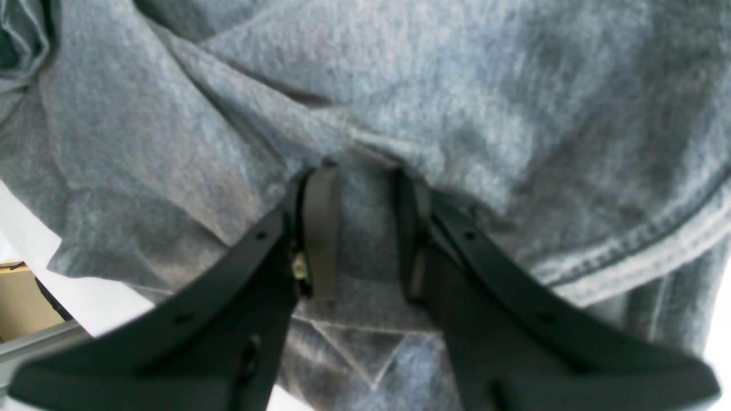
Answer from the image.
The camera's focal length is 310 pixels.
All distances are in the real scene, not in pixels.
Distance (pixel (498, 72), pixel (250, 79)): 9.0 centimetres
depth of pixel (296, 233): 9.3 centimetres
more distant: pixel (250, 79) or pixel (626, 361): pixel (250, 79)
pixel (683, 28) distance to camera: 7.9 centimetres
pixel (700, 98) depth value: 7.9 centimetres
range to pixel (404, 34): 10.2 centimetres
